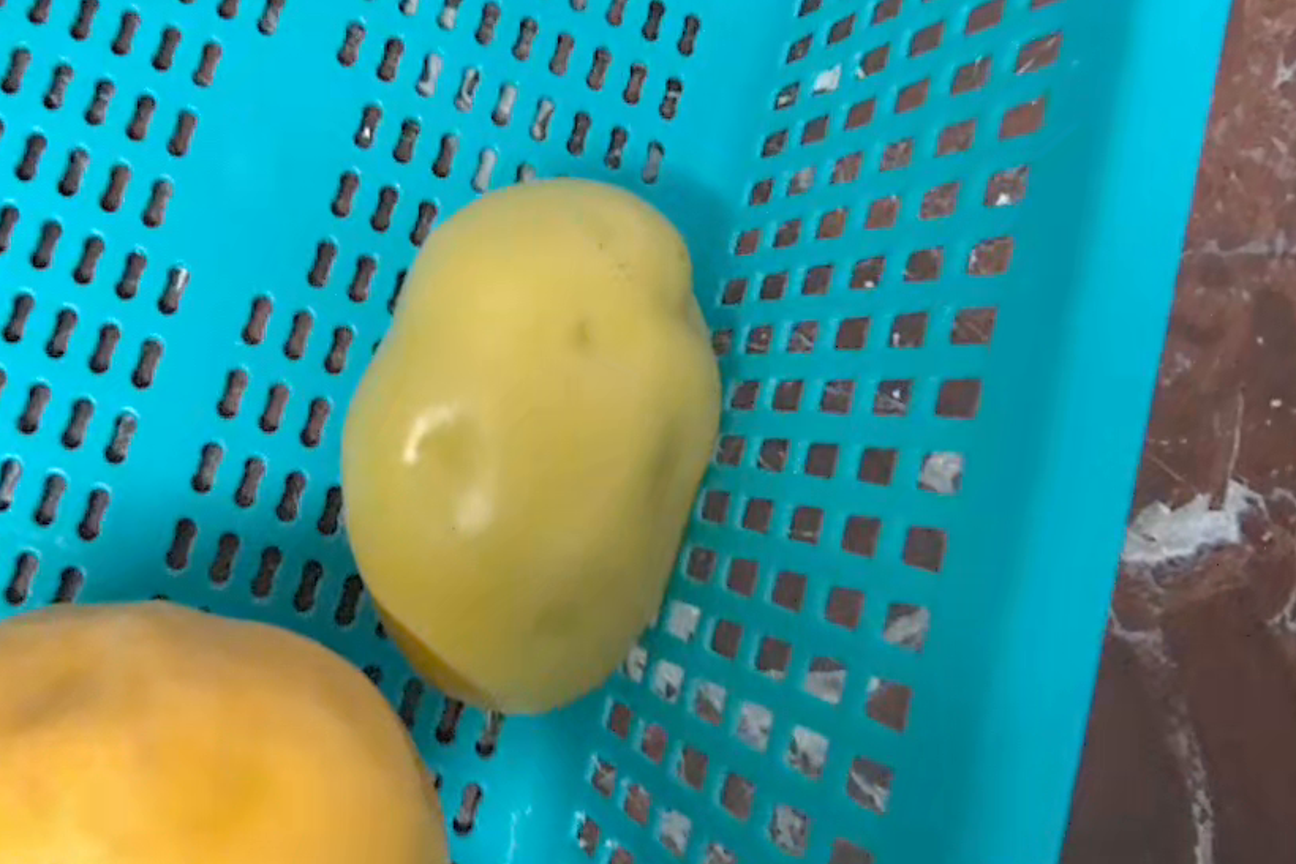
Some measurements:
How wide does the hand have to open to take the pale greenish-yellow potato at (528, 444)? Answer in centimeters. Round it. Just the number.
6
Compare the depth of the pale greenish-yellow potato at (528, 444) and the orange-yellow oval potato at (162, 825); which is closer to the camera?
orange-yellow oval potato
